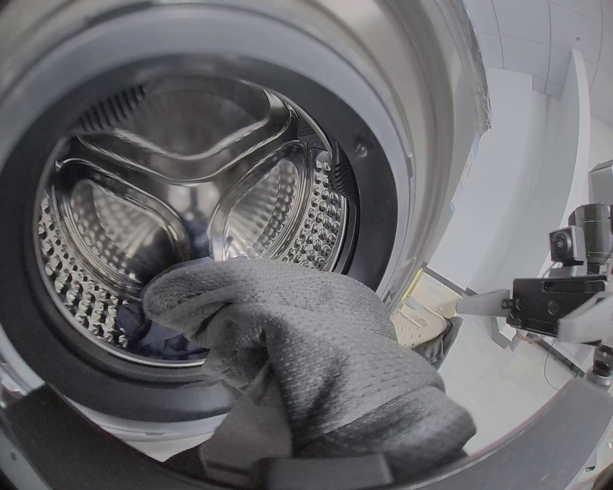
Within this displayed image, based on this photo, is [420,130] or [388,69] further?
[420,130]

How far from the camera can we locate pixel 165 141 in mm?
234

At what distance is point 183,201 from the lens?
292mm

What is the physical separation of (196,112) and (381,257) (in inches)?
13.36

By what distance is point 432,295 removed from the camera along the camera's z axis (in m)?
0.74

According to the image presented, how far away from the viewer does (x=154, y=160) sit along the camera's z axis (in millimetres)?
236

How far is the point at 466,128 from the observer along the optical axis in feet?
0.49

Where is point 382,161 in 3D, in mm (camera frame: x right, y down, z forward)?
(47, -52, 109)

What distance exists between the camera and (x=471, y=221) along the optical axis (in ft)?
5.56

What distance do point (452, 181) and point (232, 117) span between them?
1.131ft

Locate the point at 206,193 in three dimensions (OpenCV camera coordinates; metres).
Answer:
(-0.174, -0.089, 0.306)

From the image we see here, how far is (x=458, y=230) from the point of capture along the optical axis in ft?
5.91

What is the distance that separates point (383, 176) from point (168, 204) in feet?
1.07

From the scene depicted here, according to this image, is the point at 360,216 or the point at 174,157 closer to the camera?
the point at 360,216

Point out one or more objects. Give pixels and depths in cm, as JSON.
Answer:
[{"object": "drum", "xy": [195, 170], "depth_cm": 27.8}]

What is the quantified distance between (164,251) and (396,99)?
41.5cm

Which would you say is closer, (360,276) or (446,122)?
(446,122)

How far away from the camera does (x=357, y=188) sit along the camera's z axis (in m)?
0.17
